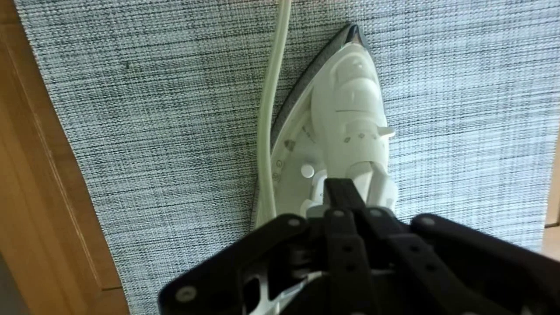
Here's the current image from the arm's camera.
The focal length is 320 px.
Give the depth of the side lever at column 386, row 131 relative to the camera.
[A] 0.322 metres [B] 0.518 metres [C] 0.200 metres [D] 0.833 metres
[C] 0.200 metres
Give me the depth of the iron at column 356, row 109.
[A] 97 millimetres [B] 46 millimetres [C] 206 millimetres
[C] 206 millimetres
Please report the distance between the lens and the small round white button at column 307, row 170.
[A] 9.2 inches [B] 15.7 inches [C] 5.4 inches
[A] 9.2 inches
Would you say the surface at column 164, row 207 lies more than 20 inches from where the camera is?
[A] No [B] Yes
[A] No
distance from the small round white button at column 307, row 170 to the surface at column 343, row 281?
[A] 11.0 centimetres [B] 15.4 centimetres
[B] 15.4 centimetres
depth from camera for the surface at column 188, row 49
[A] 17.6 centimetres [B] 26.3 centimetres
[B] 26.3 centimetres
